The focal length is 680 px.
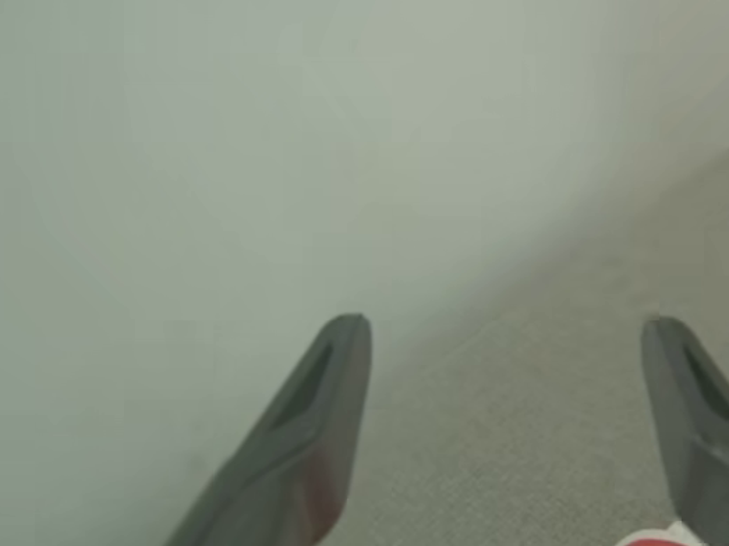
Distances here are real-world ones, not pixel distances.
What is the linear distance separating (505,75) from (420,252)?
0.16m

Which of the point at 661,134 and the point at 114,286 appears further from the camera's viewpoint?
the point at 661,134

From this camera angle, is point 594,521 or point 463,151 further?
point 463,151

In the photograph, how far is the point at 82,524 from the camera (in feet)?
1.47

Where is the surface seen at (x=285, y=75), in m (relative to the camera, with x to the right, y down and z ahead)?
(-0.047, -0.122, 0.441)

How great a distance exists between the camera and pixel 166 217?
16.76 inches

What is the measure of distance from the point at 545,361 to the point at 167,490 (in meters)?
0.27

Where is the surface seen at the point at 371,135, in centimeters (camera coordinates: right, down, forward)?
(0.7, -9.6, 48.7)

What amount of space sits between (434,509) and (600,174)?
419mm

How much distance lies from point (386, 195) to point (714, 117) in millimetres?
449

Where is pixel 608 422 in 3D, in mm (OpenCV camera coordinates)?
(135, 83, 353)

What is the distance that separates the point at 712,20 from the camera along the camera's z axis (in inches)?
26.26

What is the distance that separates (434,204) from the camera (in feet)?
1.76

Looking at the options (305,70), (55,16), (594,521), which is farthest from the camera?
(305,70)

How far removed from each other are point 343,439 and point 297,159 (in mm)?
384

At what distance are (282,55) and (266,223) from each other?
0.11 m

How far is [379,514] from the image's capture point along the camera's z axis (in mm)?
342

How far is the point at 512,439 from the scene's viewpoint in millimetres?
365

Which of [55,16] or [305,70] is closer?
[55,16]

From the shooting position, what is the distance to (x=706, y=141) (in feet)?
2.37

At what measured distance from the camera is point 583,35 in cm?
57.3

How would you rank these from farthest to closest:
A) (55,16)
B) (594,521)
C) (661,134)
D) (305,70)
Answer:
(661,134)
(305,70)
(55,16)
(594,521)

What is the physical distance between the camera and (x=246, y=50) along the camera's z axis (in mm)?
424
